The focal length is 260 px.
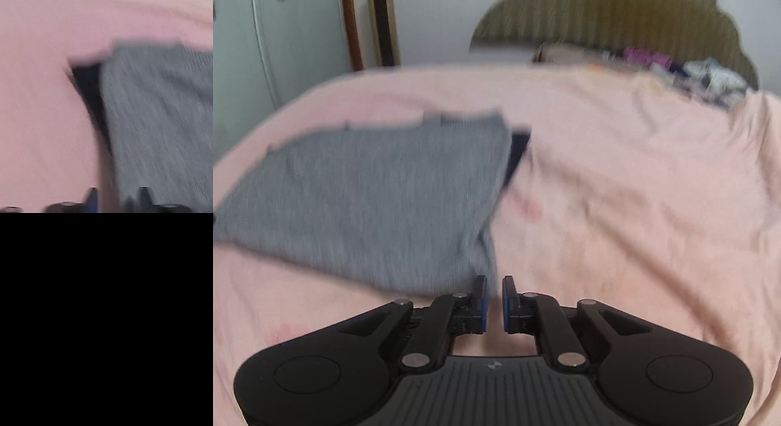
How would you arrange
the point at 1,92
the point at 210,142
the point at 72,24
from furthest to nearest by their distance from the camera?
the point at 72,24 → the point at 1,92 → the point at 210,142

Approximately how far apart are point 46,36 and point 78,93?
138 mm

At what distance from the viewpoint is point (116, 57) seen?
304 mm

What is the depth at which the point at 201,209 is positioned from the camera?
0.175m

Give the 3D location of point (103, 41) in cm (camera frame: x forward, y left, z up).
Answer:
(35.4, 0.5, 8.9)

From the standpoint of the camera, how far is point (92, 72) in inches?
11.28

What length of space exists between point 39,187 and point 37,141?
44 mm

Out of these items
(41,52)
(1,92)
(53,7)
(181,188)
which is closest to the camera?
(181,188)

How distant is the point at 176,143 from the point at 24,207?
0.439ft

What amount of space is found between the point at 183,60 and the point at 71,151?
0.590 ft

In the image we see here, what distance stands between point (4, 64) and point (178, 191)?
244 millimetres

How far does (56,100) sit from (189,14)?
1.084 feet

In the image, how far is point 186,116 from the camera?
9.55 inches

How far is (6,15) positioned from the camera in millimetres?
411

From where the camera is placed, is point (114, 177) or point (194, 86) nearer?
point (114, 177)

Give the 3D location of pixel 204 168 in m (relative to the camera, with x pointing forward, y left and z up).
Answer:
(0.203, -0.081, -0.050)

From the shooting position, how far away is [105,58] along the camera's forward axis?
306mm

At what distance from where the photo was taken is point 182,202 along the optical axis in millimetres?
179

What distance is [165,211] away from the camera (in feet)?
0.321

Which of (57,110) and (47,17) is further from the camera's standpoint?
(47,17)

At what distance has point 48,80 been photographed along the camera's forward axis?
0.282m

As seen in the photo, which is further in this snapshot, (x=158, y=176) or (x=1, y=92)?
(x=1, y=92)

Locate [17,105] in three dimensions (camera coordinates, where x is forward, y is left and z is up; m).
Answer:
(0.251, 0.089, 0.002)
